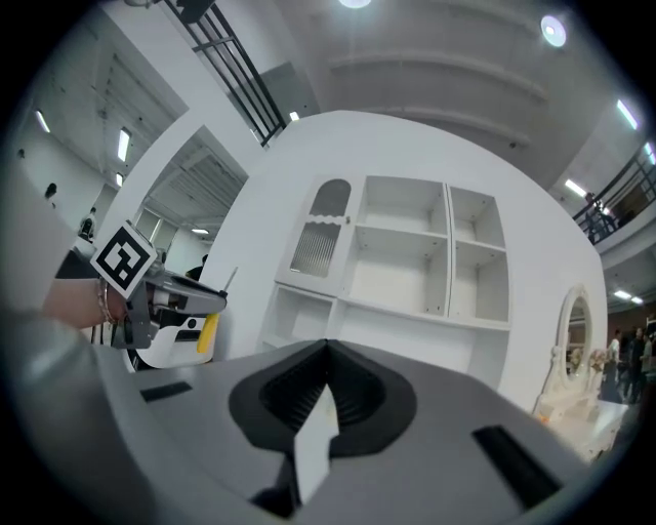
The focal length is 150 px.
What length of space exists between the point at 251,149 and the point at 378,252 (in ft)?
6.276

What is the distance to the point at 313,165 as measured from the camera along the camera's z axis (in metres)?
1.256

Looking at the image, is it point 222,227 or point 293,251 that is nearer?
point 293,251

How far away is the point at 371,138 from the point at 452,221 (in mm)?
1226

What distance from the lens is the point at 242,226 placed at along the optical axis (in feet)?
4.091

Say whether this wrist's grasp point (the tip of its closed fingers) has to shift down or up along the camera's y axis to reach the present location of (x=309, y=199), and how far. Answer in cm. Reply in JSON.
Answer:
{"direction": "up", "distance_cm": 38.4}

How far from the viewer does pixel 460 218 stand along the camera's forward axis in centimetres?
74.2

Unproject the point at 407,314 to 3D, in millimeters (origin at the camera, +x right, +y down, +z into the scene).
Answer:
(265, 174, 482)

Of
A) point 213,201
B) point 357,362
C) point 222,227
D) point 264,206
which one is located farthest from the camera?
point 213,201

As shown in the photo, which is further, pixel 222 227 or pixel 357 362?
pixel 222 227

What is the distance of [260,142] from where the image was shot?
1.734 meters

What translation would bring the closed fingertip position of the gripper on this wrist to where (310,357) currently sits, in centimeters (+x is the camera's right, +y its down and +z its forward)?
(-0.5, 0.4, -2.2)

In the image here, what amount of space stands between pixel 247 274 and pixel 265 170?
3.937 ft

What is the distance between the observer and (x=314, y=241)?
0.660 meters

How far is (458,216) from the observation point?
0.737 metres

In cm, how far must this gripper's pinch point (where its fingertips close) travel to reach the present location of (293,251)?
59.6

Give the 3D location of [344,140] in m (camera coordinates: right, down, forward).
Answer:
(0.149, -1.215, 1.294)

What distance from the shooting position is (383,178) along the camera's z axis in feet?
2.353

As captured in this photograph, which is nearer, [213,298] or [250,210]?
[213,298]

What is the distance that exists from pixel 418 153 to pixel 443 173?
0.979 ft

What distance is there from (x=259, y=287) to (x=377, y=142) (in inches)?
62.10

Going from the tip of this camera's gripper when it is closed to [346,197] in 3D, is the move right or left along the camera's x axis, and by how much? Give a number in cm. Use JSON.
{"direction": "right", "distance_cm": 8.8}

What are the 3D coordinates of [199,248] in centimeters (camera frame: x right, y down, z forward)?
(-555.5, -63.1, 542.0)

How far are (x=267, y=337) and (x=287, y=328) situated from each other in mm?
176

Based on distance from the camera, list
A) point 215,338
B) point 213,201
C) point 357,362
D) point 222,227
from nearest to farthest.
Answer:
point 357,362 < point 215,338 < point 222,227 < point 213,201

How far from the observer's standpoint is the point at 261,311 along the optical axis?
90.2 centimetres

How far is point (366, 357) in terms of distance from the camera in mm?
80
